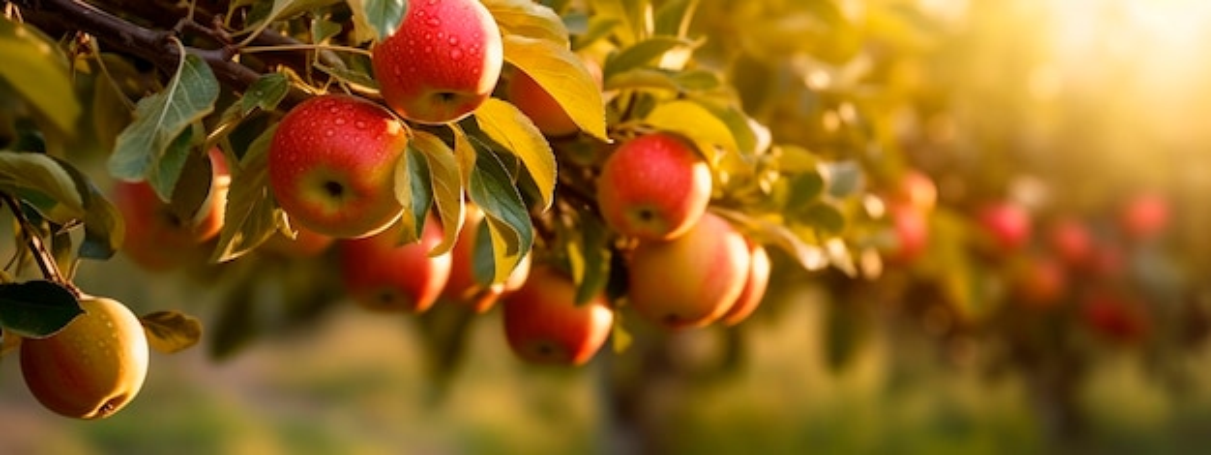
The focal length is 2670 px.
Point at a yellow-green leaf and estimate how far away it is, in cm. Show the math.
Position in the image: (443, 184)
Opposite edges: (432, 134), (453, 246)
Size in pixels = sqrt((453 - 432)^2 + (246 - 134)^2) = 114 px
Actual size ≈ 5.8 cm
Depth = focal length * actual size / size in pixels = 2670 * 5.8 / 114 = 135.8 cm
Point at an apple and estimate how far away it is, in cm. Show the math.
Position in the image: (337, 165)
Opposite edges: (325, 95), (349, 237)
Size in pixels = sqrt((349 - 325)^2 + (237 - 95)^2) = 144 px
Actual size ≈ 7.3 cm
Depth = focal length * actual size / size in pixels = 2670 * 7.3 / 144 = 135.4 cm
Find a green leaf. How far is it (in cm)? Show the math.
Position in the image: (500, 210)
Opposite edges: (474, 138), (515, 266)
Size in pixels = sqrt((515 - 474)^2 + (266 - 138)^2) = 134 px
Actual size ≈ 6.9 cm
Depth = focal length * actual size / size in pixels = 2670 * 6.9 / 134 = 137.5 cm
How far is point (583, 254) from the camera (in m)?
1.707
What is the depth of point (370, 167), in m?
1.351
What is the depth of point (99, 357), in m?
1.456
